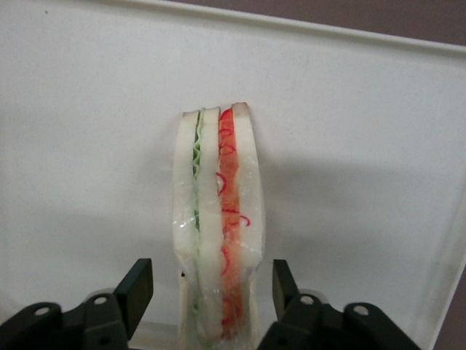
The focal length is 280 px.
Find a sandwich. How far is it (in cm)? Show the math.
Position in the image: (218, 219)
Opposite edges: (172, 226), (265, 226)
Size in pixels = 265 - 172 = 93 px
Real size ≈ 4.8 cm
Distance = focal length × real size / size in pixels = 280 × 4.8 / 93 = 14.5 cm
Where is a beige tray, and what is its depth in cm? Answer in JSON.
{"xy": [87, 109], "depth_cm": 20.2}
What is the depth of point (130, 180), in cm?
21.4
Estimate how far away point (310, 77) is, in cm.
19.4
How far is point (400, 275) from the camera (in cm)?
22.8
